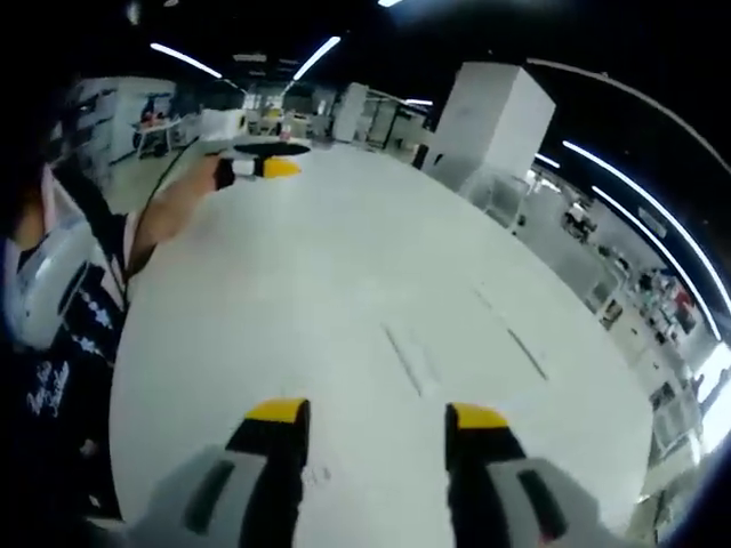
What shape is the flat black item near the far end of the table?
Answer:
Round or oval
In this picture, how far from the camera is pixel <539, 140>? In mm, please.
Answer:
2236 millimetres.
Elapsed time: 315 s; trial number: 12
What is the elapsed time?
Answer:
315 s
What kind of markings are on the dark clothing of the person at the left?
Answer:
White lettering and shapes
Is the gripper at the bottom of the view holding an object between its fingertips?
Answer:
No
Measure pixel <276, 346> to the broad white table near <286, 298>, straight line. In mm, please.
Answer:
roughly 72 millimetres
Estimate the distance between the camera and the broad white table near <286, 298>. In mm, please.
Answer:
283 millimetres or so.
